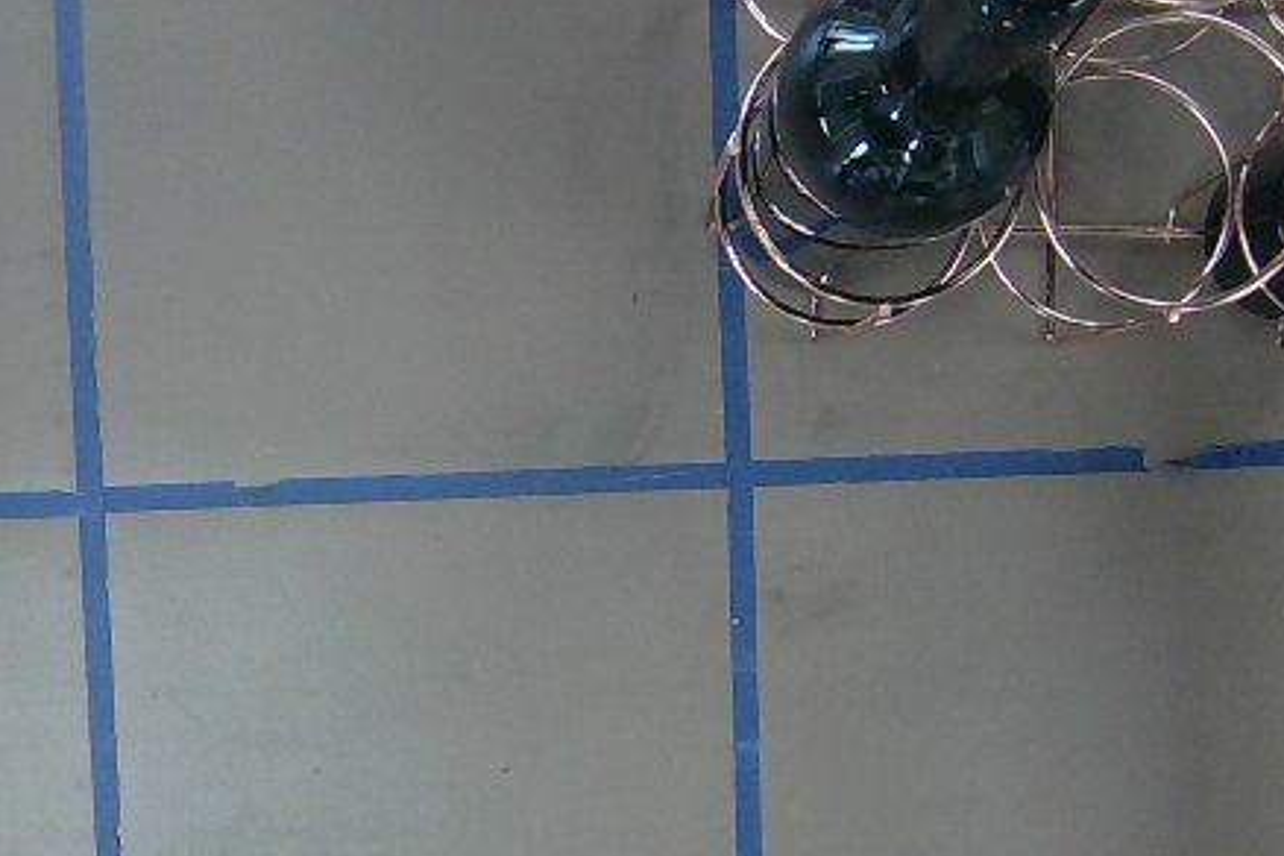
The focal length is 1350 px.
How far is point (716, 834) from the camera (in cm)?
51.9
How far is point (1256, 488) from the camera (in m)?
0.514
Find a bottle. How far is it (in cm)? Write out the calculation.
Location: (910, 109)
Endpoints: (815, 6), (1049, 100)
Apparent span = sqrt((1049 - 815)**2 + (100 - 6)**2) = 252 px
Real span ~ 6.3 cm
Depth = focal length * real span / apparent span = 1350 * 6.3 / 252 = 33.8 cm
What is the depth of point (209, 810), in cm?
51.6
